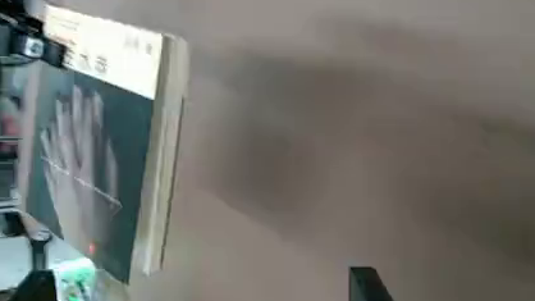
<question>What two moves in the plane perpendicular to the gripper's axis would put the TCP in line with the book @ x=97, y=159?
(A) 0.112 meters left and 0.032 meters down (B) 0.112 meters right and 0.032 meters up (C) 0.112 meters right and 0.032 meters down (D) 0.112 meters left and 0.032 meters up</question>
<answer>A</answer>
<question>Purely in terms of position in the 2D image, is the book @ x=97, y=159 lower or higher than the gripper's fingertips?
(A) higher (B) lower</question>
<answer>A</answer>
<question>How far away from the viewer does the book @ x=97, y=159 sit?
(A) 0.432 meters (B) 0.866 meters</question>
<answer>A</answer>
